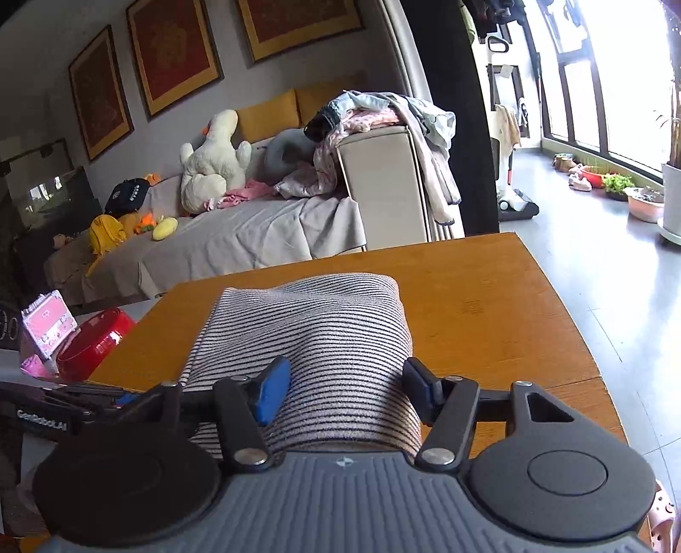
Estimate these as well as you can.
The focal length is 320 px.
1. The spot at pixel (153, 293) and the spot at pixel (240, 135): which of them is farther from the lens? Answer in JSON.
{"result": "spot at pixel (240, 135)"}
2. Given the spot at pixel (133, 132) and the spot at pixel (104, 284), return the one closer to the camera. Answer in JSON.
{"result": "spot at pixel (104, 284)"}
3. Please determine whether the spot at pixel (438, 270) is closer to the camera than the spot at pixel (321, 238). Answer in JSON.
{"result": true}
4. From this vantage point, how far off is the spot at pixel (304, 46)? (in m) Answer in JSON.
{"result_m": 1.42}
